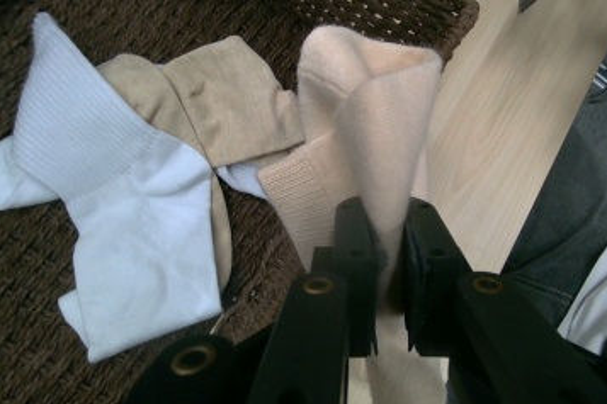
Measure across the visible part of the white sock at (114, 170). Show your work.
Actual size ≈ 17.3 cm
Endpoints: (77, 50), (164, 332)
Size in pixels = √((164 − 77)² + (332 − 50)²) = 295 px
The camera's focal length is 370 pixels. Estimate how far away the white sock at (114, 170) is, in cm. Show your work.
Depth = focal length × actual size / size in pixels = 370 × 17.3 / 295 = 21.7 cm
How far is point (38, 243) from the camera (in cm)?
22.9
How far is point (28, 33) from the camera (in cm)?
24.2
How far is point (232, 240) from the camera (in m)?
0.26
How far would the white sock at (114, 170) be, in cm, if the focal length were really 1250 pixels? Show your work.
Depth = focal length × actual size / size in pixels = 1250 × 17.3 / 295 = 73.3 cm
